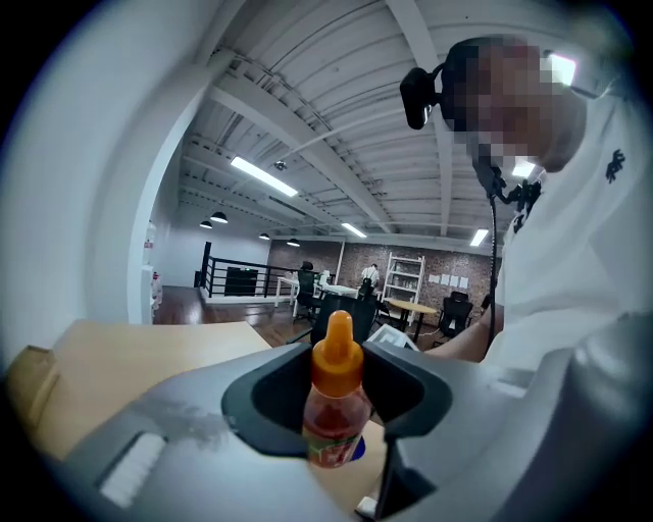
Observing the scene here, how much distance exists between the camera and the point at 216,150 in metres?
2.09

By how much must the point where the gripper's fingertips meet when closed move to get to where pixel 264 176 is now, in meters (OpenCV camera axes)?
(-0.980, -1.362, 1.901)

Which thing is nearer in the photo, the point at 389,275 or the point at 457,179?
the point at 457,179

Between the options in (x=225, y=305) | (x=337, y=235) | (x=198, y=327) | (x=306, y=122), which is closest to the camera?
(x=198, y=327)

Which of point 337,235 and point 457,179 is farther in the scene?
point 337,235

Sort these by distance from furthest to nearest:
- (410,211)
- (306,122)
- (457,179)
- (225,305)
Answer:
1. (410,211)
2. (225,305)
3. (457,179)
4. (306,122)

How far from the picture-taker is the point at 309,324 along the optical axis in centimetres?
295.1

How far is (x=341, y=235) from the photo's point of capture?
216.13 inches

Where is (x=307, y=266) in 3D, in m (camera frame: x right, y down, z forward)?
(-0.469, 0.039, 3.163)

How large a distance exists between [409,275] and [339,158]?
131.26 inches

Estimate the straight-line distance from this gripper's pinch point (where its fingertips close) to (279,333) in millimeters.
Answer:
2577

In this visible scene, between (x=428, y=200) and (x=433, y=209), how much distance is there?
1.455ft

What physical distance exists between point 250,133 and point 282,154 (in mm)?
633

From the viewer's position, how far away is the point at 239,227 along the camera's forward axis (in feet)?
15.56

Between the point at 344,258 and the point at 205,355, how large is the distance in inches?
198.46

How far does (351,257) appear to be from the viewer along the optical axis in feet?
17.29

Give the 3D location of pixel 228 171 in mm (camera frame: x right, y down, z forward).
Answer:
(-2104, -1920, 2556)

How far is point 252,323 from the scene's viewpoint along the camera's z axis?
2.42 meters

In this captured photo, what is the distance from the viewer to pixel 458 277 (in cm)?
358.6

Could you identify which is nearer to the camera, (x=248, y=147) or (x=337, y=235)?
(x=248, y=147)

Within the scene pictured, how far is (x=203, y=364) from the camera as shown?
43.0 centimetres

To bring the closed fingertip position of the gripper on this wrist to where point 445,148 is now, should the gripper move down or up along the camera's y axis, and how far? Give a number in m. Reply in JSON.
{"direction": "up", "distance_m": 1.289}

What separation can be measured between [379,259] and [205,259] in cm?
498.7

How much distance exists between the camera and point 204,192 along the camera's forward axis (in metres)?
3.44

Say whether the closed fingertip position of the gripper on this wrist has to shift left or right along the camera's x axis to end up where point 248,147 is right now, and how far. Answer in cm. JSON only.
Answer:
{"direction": "left", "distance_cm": 140.6}

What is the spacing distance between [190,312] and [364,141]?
3859mm

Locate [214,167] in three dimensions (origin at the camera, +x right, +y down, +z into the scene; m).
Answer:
(-2.212, -1.865, 2.262)
